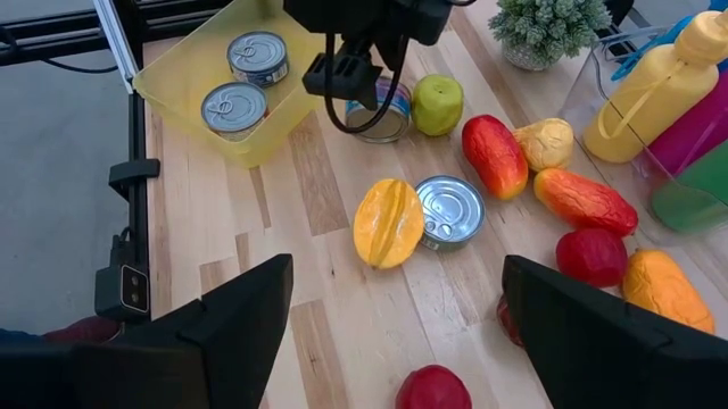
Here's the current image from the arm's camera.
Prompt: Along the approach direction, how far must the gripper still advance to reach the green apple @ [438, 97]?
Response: 381 mm

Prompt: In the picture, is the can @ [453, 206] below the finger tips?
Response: no

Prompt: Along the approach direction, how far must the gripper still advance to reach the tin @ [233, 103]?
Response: 408 mm

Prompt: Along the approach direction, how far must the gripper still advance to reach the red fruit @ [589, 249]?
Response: 241 mm

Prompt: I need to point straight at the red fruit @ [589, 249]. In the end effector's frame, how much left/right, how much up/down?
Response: right 221 mm, then down 118 mm

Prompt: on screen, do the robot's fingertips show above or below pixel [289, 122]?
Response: below

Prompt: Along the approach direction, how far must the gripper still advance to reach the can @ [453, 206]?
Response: 299 mm

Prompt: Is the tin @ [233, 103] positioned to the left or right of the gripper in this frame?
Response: left

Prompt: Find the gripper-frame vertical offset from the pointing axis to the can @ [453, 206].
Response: down 92 mm

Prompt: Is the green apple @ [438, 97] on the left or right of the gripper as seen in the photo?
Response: right

